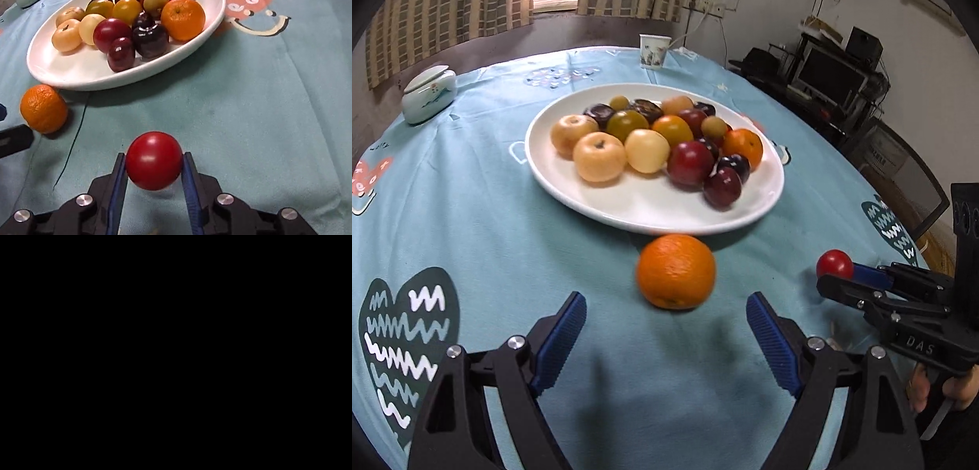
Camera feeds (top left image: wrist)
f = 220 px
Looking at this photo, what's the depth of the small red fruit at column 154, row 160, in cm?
10.4 centimeters or so.
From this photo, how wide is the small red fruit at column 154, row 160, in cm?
It measures about 3.0 centimeters.
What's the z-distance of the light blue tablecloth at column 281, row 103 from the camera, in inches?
Depth: 5.9 inches.
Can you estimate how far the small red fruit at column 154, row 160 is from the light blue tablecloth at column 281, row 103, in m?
Roughly 0.114 meters.
